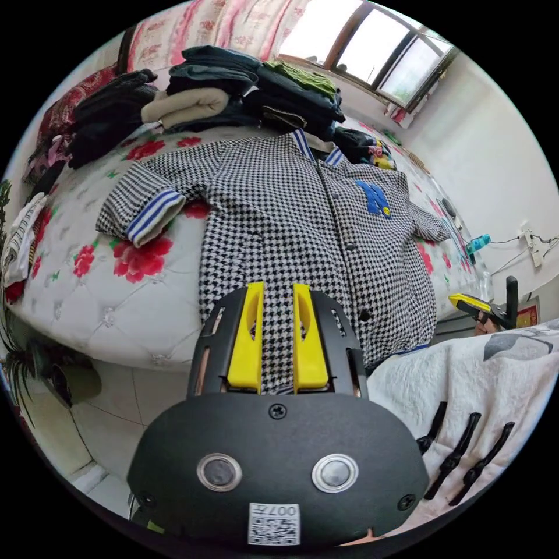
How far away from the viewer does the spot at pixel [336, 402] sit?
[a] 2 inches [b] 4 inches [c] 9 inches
[a]
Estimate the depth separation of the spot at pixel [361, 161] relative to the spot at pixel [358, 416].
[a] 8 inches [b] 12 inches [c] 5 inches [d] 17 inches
[d]
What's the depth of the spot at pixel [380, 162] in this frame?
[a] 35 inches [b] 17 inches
[b]
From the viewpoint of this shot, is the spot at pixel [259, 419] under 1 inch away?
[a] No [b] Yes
[a]
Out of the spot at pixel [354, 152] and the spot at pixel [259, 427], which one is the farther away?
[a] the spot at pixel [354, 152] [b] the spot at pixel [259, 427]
[a]
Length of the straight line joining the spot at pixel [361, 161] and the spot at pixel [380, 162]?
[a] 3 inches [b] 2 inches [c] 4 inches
[a]
